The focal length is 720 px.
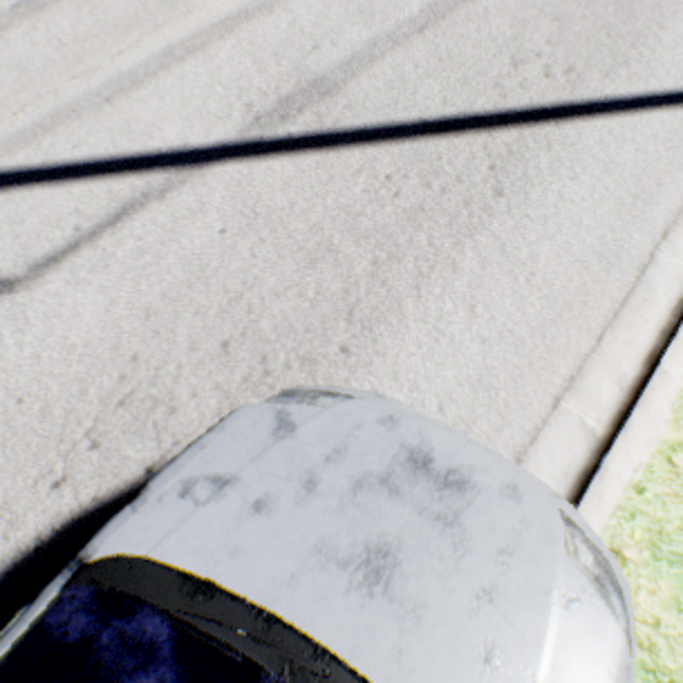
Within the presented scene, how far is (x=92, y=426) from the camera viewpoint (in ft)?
12.9

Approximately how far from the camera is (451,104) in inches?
201

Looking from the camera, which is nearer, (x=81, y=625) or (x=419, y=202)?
(x=81, y=625)

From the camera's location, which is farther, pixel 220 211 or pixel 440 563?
pixel 220 211

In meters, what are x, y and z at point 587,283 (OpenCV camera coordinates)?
(1.55, -0.38, 4.35)

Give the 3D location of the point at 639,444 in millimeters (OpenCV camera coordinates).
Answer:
(1575, 522, 3740)

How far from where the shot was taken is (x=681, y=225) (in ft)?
15.0

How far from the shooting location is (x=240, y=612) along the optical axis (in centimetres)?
245

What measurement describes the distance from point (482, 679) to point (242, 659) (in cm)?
74

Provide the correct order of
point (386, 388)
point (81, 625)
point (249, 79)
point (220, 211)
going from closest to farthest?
point (81, 625), point (386, 388), point (220, 211), point (249, 79)

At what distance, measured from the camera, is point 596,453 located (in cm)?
385

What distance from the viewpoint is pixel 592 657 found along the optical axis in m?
2.44

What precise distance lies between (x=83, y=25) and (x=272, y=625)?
4.87 m

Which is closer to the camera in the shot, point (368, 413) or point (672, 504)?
point (368, 413)

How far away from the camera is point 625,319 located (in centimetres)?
423

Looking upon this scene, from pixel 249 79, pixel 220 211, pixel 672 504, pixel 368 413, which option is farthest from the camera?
pixel 249 79

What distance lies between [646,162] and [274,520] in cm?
378

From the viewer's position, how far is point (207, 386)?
4.04 meters

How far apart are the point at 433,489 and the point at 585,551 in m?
0.67

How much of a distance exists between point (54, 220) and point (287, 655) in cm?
323

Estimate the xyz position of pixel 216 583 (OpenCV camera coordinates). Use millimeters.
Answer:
(-391, 760, 2506)

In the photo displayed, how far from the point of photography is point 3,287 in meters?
4.34

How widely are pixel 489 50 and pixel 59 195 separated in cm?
336
